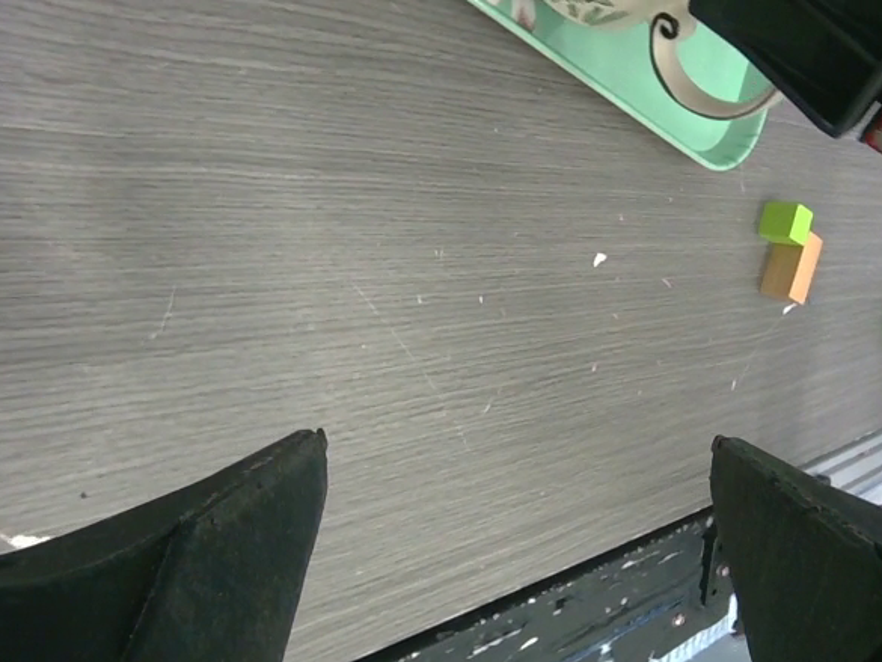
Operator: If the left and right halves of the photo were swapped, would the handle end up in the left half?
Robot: yes
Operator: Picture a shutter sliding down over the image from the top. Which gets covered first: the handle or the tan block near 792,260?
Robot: the handle
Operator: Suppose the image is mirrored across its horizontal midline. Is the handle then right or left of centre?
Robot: right
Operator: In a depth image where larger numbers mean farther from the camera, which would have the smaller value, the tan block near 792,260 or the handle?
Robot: the handle
